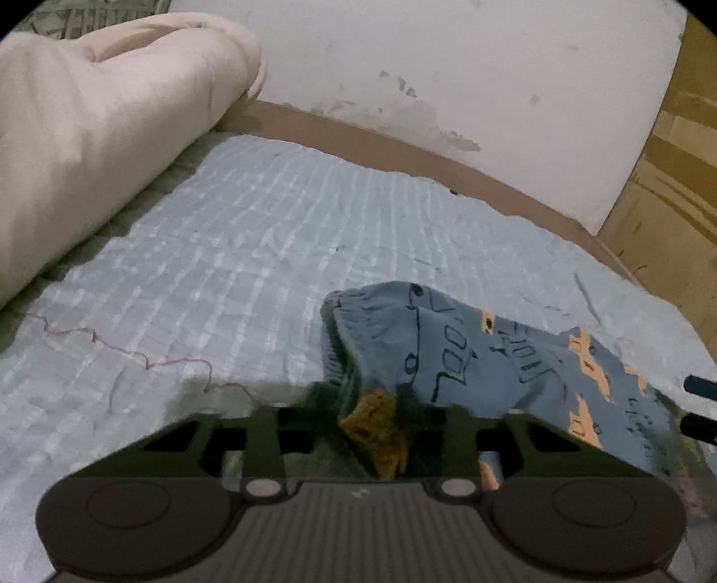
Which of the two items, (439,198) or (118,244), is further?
(439,198)

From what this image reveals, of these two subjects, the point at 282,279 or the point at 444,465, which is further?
the point at 282,279

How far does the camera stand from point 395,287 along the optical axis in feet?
0.660

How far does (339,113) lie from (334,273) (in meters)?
1.184

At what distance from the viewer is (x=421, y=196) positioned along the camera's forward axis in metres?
0.483

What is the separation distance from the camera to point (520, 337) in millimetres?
240

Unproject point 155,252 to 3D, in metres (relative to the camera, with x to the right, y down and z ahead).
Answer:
(-0.158, -0.044, 0.213)

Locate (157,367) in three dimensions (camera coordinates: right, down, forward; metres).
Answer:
(-0.108, 0.029, 0.148)

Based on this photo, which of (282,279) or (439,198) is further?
(439,198)

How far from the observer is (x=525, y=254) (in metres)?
0.446

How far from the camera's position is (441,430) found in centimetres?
8.5

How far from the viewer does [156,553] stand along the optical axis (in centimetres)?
3.6

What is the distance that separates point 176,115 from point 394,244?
26.6cm

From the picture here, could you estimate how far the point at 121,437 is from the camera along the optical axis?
0.359ft

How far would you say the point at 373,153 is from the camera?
858 millimetres

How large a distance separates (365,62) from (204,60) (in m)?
1.003

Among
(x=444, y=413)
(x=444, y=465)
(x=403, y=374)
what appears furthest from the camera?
(x=403, y=374)

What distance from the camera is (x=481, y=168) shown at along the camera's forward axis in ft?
4.085

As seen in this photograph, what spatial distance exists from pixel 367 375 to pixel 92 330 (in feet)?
0.517

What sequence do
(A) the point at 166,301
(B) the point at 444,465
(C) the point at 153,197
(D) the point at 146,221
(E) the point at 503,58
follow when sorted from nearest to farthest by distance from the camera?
(B) the point at 444,465 → (A) the point at 166,301 → (D) the point at 146,221 → (C) the point at 153,197 → (E) the point at 503,58

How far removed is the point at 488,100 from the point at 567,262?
3.141ft

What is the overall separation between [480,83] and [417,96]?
260 mm

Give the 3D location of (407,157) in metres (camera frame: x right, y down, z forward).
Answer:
(0.132, -0.472, 0.942)
